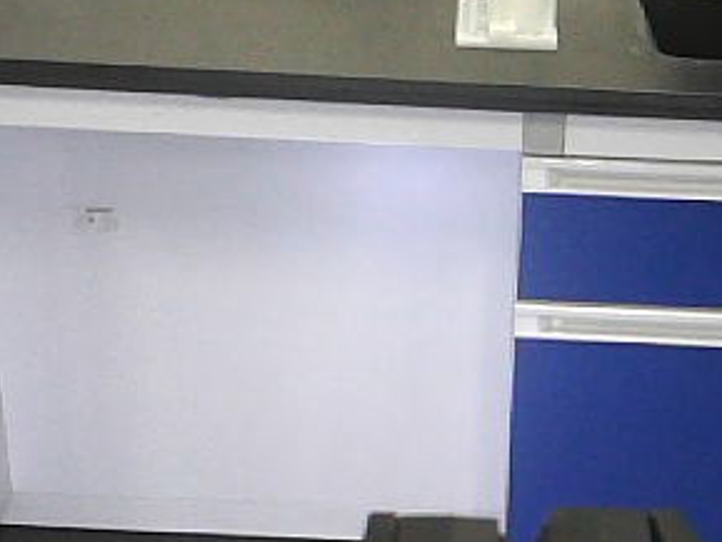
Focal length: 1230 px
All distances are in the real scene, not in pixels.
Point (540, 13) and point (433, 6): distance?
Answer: approximately 21.0 centimeters
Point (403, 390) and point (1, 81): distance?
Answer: approximately 66.8 centimeters
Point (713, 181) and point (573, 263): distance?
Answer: approximately 14.8 centimeters
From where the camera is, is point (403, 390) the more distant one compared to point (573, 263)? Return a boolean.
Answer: true
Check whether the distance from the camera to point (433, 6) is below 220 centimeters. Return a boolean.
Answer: true
